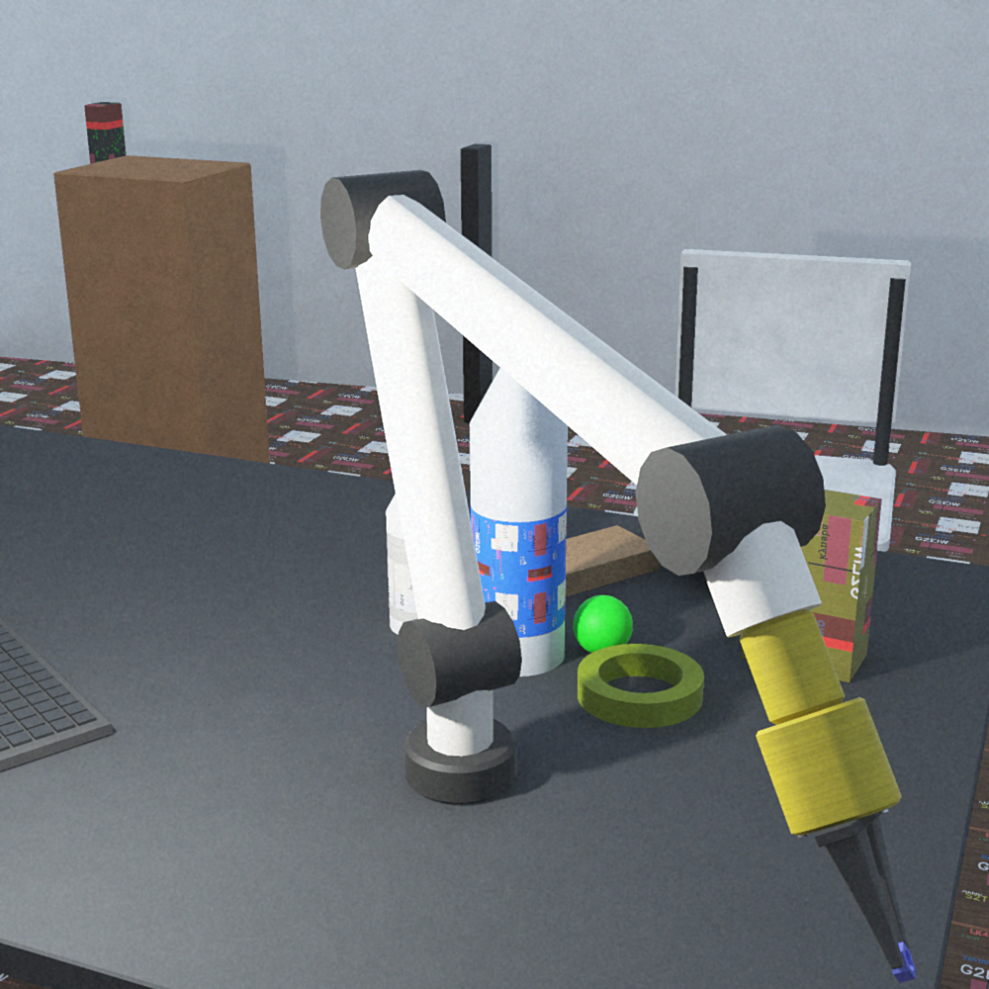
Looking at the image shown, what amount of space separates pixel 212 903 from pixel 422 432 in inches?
14.90

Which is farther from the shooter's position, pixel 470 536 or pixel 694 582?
pixel 694 582

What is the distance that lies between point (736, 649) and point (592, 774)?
27.0cm

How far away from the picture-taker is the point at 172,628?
1458 millimetres

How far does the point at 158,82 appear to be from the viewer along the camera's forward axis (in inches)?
185.15

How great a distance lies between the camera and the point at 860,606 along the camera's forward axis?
133.5cm

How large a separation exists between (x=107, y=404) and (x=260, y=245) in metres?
1.429

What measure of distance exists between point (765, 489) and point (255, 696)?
2.268 feet

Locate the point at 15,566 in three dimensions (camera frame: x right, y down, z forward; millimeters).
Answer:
(-525, 78, 1603)

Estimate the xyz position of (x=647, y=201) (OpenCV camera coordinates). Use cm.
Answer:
(45.9, -88.2, 440.2)

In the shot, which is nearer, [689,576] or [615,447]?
[615,447]

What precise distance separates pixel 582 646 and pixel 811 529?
64.6 cm

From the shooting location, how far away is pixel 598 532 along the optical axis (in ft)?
5.295

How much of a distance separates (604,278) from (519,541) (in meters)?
3.303

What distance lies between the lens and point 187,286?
10.875 ft

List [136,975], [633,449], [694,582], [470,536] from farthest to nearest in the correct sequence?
1. [694,582]
2. [470,536]
3. [136,975]
4. [633,449]

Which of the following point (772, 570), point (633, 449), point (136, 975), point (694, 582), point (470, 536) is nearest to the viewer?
point (772, 570)

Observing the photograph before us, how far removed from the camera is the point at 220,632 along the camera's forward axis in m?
1.449

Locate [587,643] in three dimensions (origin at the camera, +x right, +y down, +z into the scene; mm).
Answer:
(88, 140, 1378)

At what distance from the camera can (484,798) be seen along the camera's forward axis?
1.162 metres

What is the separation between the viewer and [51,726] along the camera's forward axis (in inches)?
49.21

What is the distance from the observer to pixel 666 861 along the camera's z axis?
109.0 centimetres

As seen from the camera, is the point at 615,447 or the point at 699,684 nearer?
the point at 615,447
